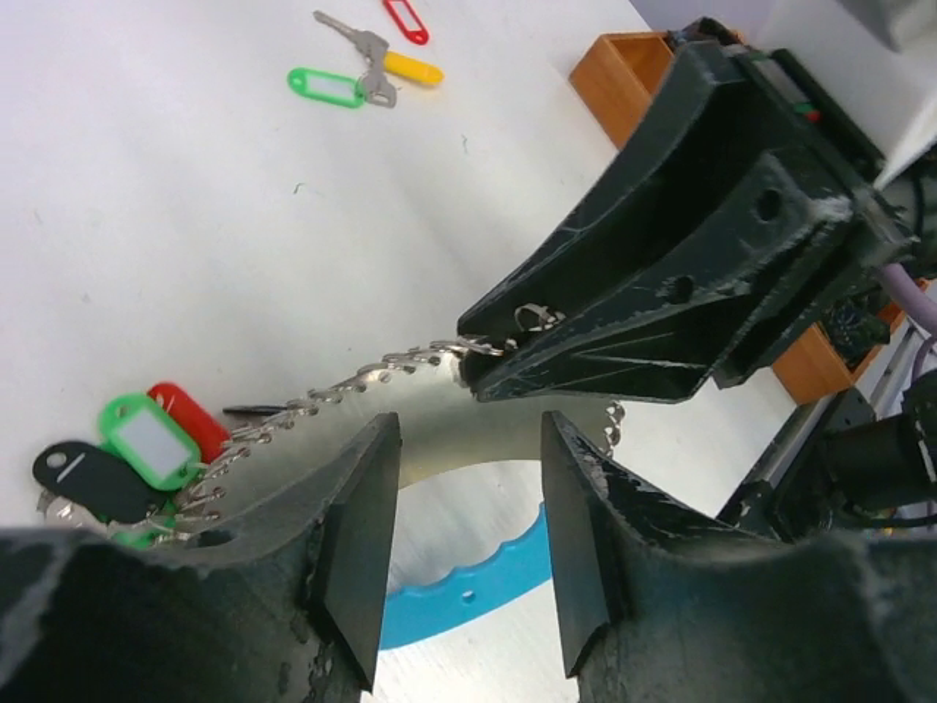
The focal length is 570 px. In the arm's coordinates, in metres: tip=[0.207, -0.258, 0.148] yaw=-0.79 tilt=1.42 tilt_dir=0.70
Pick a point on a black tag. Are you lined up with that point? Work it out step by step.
Black tag: pixel (79, 472)
Going straight down, the gripper lands at: (329, 527)
Gap right in the picture ≈ -0.098 m
Gap up in the picture ≈ 0.009 m
Picture right, in the arm's axes = (cos(yaw), sin(yaw)) = (cos(-0.79), sin(-0.79)) = (0.704, -0.710)
Picture up, in the arm's axes = (-sin(yaw), cos(yaw)) = (0.710, 0.704)
Move = gap right × picture right + gap up × picture up = -0.098 × (0.704, -0.710) + 0.009 × (0.710, 0.704) = (-0.063, 0.076) m
Target = tip + move = (0.207, -0.258) + (-0.063, 0.076) = (0.144, -0.182) m
Distance to move = √((-0.063)² + 0.076²) = 0.099 m
Lined up (within 0.02 m)? 0.099 ≥ 0.02, so no
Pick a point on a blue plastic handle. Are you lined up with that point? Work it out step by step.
Blue plastic handle: pixel (417, 611)
Going straight down, the gripper lands at: (329, 527)
Gap right in the picture ≈ 0.034 m
Gap up in the picture ≈ -0.035 m
Picture right, in the arm's axes = (cos(yaw), sin(yaw)) = (cos(-0.79), sin(-0.79)) = (0.704, -0.710)
Picture up, in the arm's axes = (-sin(yaw), cos(yaw)) = (0.710, 0.704)
Move = gap right × picture right + gap up × picture up = 0.034 × (0.704, -0.710) + (-0.035) × (0.710, 0.704) = (-0.001, -0.049) m
Target = tip + move = (0.207, -0.258) + (-0.001, -0.049) = (0.206, -0.307) m
Distance to move = √((-0.001)² + (-0.049)²) = 0.049 m
Lined up (within 0.02 m)? 0.049 ≥ 0.02, so no
